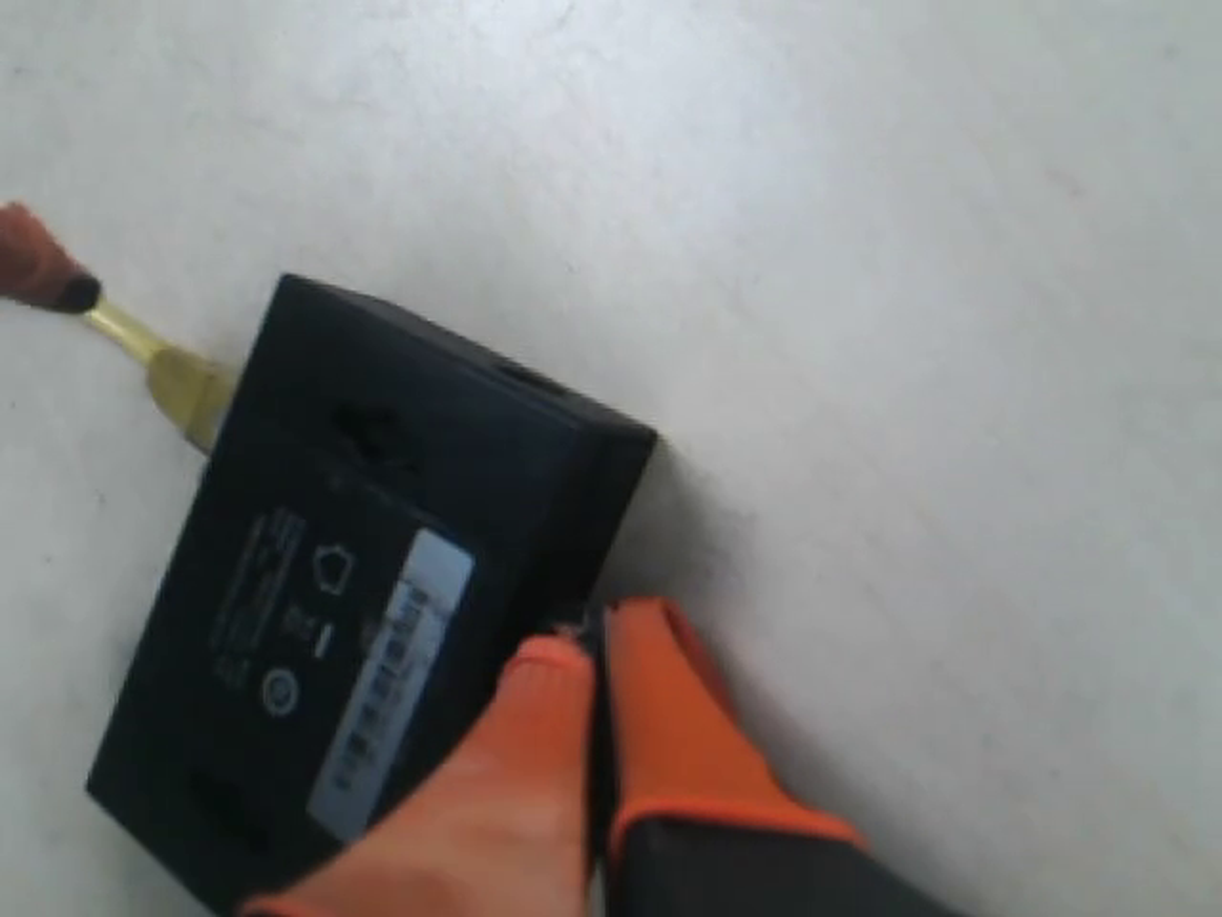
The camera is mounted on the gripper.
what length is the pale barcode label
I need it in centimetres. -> around 3.5 cm
